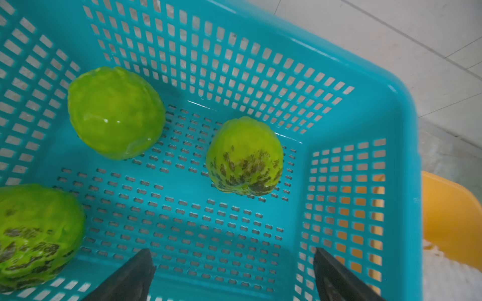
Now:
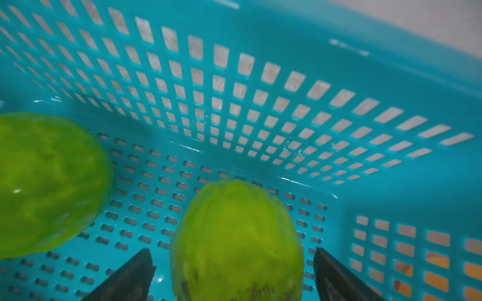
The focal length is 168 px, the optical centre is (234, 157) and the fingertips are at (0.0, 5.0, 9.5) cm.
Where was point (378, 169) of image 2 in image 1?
[321, 116]
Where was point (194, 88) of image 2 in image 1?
[214, 57]
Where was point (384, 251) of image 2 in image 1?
[326, 165]
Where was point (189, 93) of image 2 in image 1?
[210, 60]
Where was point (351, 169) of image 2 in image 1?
[308, 118]
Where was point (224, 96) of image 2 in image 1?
[230, 63]
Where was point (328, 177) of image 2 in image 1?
[297, 127]
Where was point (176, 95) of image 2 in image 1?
[201, 62]
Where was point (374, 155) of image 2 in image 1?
[318, 105]
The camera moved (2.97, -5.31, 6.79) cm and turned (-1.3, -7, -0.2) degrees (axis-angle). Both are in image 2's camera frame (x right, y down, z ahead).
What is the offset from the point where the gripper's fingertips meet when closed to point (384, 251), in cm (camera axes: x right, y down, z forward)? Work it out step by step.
Match in image 1: (326, 165)
Lens distortion: small
Without the rotation = (326, 165) rotated by (1.3, 7, 0.2) degrees = (355, 162)
Shift in y = 162 - 251 = -89 px
Pixels from centre = 162 - 157 = 5 px
Depth = (focal length * move down - pixels from centre * move ahead) / shift = (168 * (-5.31) - 5 * 6.79) / (-89) = (-892.08 - 33.95) / (-89) = -926.03 / (-89) = 10.4 cm
Right of the camera ≈ 9.4 cm
Down from the camera ≈ 5.4 cm
Offset = (right, down, depth) - fingertips = (9.4, 5.4, 10.4) - (0.0, 5.0, 9.5) = (9.4, 0.4, 0.9) cm
Between the fingers? no
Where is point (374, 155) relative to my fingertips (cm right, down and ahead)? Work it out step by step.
Match in image 1: (318, 105)
Lens distortion: small, but non-square pixels can throw off triangulation
Depth by eye ≈ 9.9 cm
Right of the camera = (x - centre x) * depth / focal length = (374 - 234) * 9.9 / 168 = 8.2 cm
Down from the camera = (y - centre y) * depth / focal length = (155 - 157) * 9.9 / 168 = -0.1 cm
Offset = (right, down, depth) - fingertips = (8.2, -0.1, 9.9) - (0.0, 5.0, 9.5) = (8.2, -5.1, 0.4) cm
Between the fingers? no
